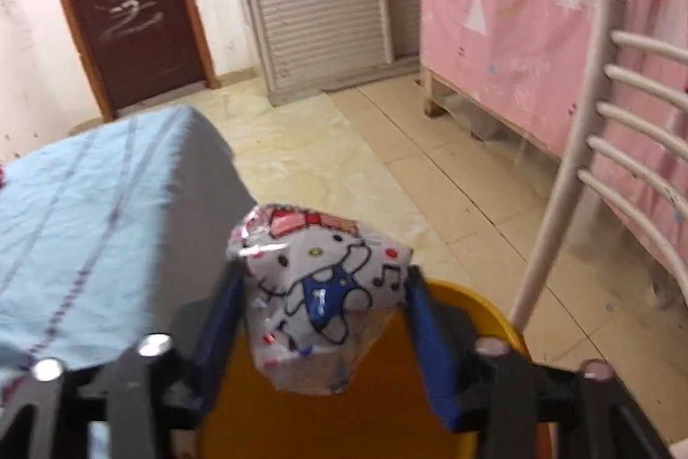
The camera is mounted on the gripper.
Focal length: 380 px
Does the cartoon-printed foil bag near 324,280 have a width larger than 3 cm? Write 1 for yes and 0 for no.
1

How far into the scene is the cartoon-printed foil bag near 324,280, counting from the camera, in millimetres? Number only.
100

